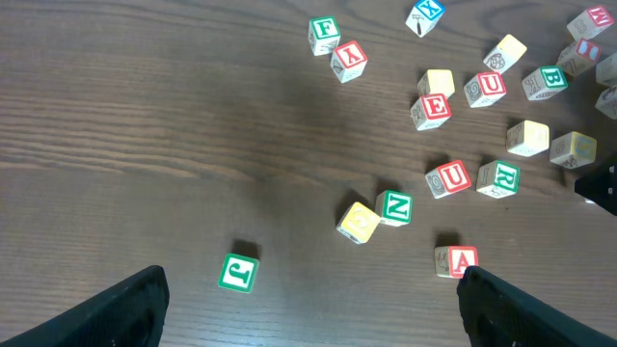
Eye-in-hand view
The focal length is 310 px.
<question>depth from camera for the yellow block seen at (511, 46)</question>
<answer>approximately 38.4 centimetres</answer>
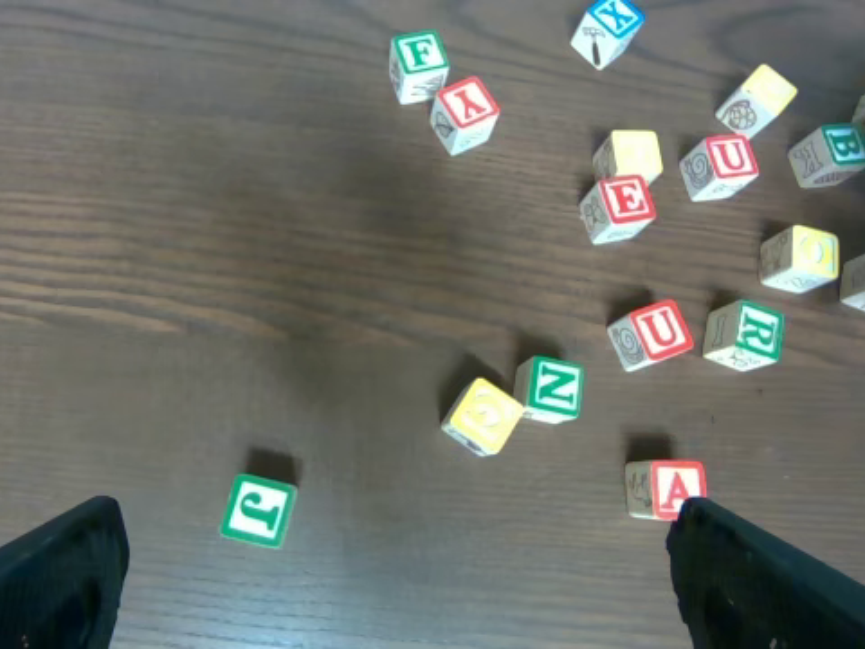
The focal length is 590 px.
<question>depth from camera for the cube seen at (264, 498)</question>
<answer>approximately 28.7 centimetres</answer>
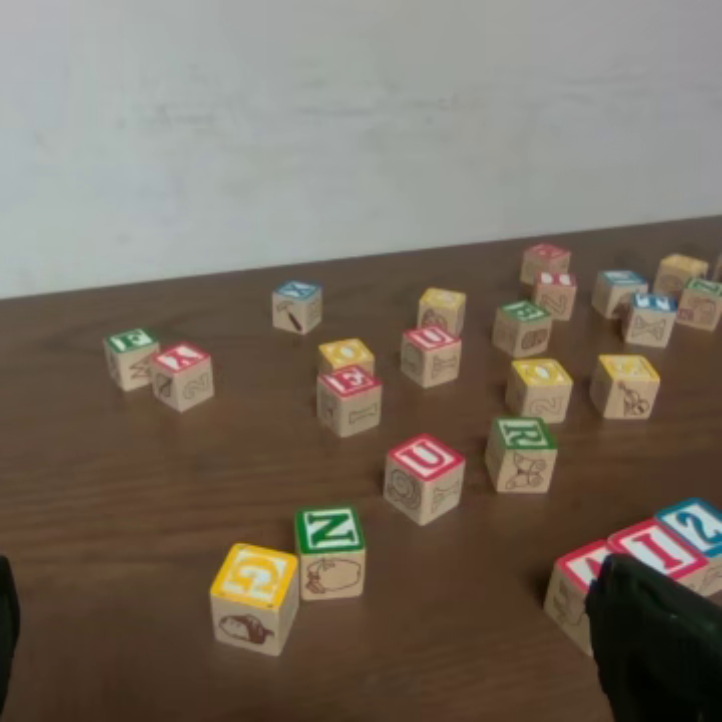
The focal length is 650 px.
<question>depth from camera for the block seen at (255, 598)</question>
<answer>approximately 26.1 centimetres</answer>
